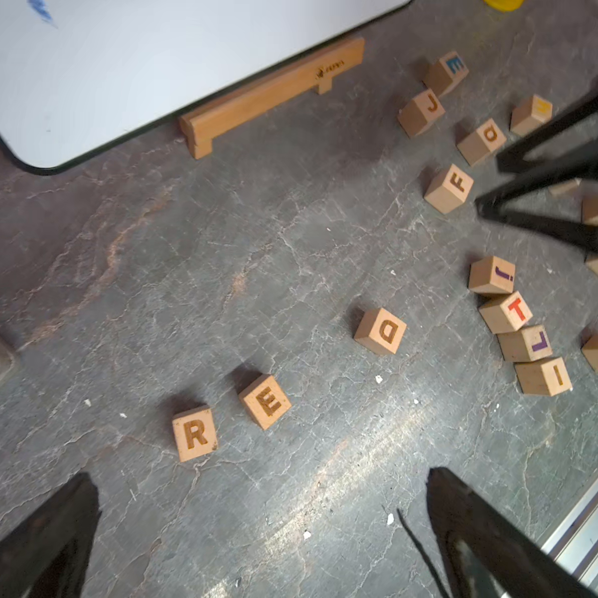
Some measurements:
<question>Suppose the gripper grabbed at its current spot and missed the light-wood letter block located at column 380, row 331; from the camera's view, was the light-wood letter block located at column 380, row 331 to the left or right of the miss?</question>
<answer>right</answer>
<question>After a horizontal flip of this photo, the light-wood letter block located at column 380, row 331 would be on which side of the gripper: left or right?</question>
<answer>left</answer>
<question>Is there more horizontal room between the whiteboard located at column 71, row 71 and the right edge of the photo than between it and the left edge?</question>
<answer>yes</answer>
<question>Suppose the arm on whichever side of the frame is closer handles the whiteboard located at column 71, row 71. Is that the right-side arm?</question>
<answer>no</answer>
